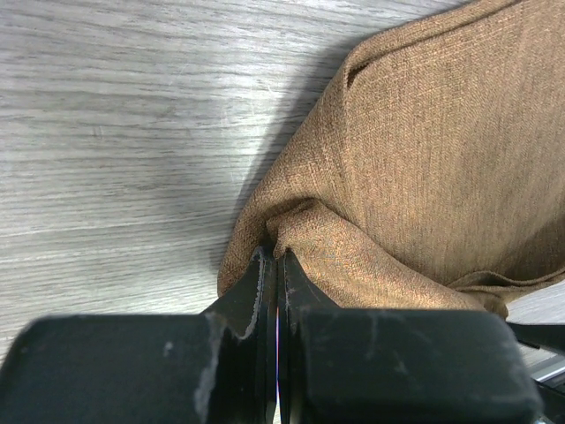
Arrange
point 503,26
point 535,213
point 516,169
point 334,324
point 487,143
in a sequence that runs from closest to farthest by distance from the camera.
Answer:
point 334,324
point 503,26
point 487,143
point 516,169
point 535,213

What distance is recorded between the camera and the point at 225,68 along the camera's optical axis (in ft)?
0.376

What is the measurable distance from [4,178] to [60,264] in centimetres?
3.4

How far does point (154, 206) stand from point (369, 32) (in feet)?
0.337

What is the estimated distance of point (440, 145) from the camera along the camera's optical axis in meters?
0.170

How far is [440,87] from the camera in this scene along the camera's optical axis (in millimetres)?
153

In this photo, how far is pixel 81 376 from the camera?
1.18 inches

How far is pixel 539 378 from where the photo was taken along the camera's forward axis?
0.405m

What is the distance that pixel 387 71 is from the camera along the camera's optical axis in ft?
0.453

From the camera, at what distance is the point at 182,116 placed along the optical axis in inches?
4.56

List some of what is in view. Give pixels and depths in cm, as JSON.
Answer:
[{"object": "napkin", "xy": [424, 160], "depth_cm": 17.1}]

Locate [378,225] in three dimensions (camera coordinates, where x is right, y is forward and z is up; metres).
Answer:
(0.049, 0.178, -0.006)

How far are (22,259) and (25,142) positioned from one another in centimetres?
4.1

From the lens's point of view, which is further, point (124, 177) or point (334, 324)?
point (124, 177)

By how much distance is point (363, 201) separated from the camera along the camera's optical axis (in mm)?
166

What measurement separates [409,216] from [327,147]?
0.254ft

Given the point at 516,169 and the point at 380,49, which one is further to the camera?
the point at 516,169

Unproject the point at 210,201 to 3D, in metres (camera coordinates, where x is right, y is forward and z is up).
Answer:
(-0.028, 0.135, 0.005)
